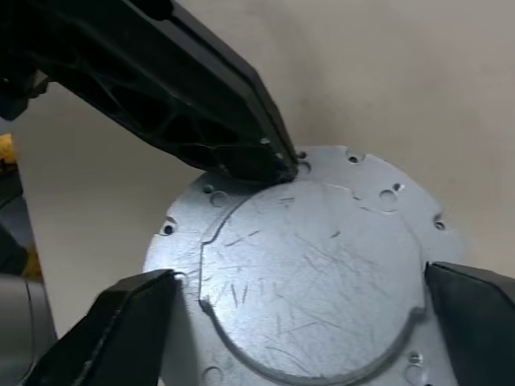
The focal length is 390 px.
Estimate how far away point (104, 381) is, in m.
0.06
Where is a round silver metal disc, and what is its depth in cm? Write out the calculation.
Location: (305, 347)
Edges: (177, 304), (430, 304)
Apparent size = 430 − 177 = 253 px
Physical size ≈ 6.2 cm
Depth = focal length × physical size / apparent size = 390 × 6.2 / 253 = 9.6 cm
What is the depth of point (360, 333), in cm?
9.1
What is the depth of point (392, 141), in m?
0.15
